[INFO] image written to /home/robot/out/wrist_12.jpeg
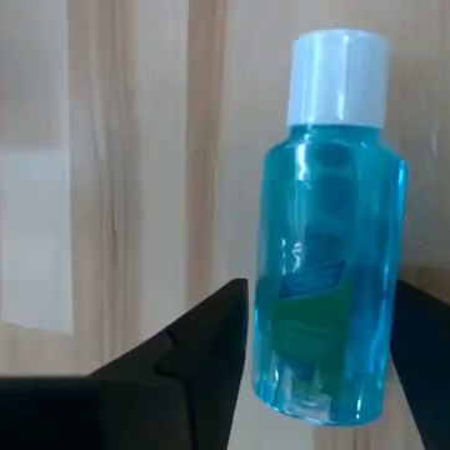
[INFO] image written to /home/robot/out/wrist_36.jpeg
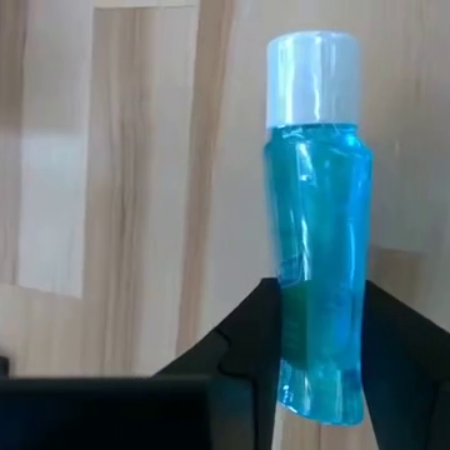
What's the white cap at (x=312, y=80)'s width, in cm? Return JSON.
{"result_cm": 2.1}
